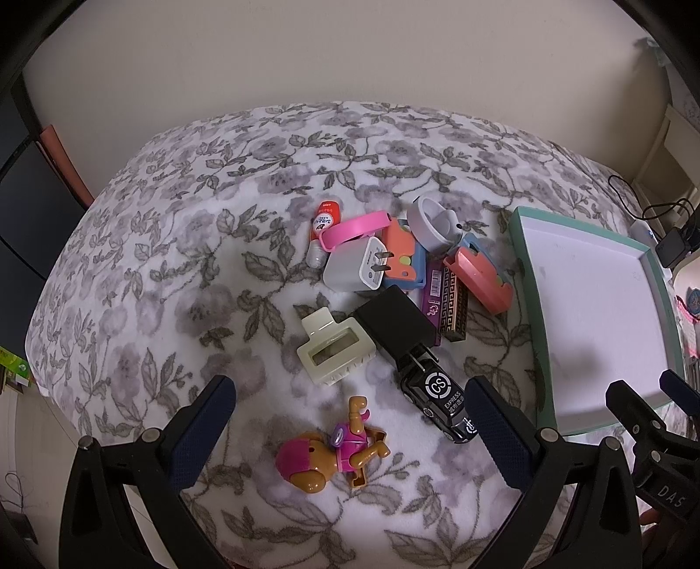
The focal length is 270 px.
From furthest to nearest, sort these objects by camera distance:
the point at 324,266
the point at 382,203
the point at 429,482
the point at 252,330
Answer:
the point at 382,203
the point at 324,266
the point at 252,330
the point at 429,482

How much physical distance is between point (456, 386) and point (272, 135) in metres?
0.457

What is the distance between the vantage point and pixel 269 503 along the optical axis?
0.158 meters

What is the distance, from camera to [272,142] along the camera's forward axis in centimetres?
37.7

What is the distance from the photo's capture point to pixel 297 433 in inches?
7.31

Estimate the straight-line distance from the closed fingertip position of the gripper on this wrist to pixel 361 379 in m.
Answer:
0.077

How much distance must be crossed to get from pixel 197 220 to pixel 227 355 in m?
0.197

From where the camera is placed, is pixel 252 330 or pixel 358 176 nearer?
pixel 252 330

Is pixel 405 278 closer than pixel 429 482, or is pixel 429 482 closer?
pixel 429 482

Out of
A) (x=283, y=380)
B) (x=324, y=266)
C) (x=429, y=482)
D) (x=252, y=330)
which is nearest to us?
(x=429, y=482)

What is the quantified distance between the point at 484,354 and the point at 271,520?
0.220m

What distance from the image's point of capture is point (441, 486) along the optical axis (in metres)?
0.157

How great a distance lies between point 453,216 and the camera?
237 millimetres

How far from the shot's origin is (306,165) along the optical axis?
0.317m

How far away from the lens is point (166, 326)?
235mm

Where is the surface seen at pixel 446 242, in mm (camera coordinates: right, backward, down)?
(87, -223, -52)

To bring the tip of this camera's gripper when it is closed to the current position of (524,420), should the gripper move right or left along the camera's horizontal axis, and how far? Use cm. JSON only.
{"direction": "right", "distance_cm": 5.9}

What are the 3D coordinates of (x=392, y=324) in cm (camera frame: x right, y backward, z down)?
(3.1, -18.7, 1.7)

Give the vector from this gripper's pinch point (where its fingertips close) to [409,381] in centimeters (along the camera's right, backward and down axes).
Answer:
(4.3, -5.0, 2.2)

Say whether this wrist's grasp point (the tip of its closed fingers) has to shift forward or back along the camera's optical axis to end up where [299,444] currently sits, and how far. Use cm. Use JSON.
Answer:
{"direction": "forward", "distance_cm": 2.6}

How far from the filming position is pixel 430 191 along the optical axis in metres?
0.289

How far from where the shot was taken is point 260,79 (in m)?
0.417

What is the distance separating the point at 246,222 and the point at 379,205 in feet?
0.507

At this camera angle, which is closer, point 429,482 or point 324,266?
point 429,482

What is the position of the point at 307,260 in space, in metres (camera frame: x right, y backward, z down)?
(-0.039, -0.246, -0.038)

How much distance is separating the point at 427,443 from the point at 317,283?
6.51 inches

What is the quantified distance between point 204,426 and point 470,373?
0.629 feet
